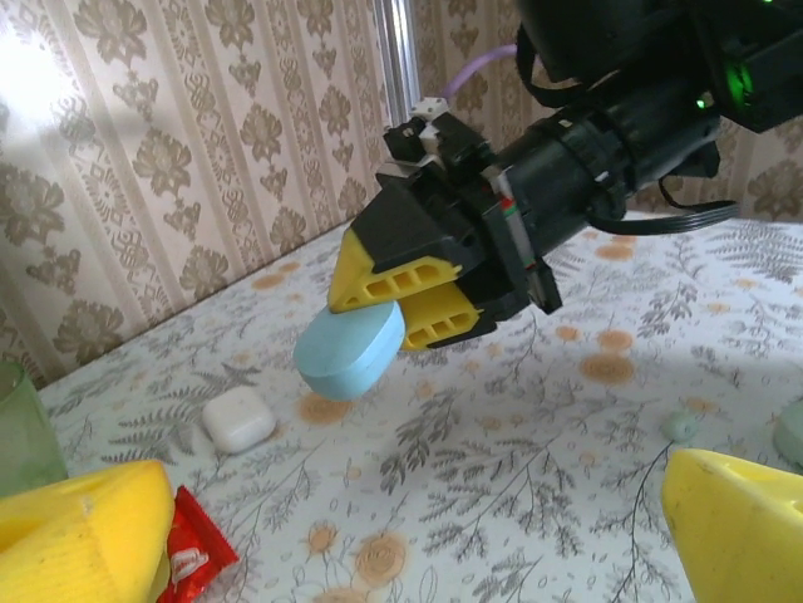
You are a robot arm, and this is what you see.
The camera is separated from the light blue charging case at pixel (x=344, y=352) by 21.8 cm.
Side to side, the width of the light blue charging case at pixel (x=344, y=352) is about 4.9 cm.
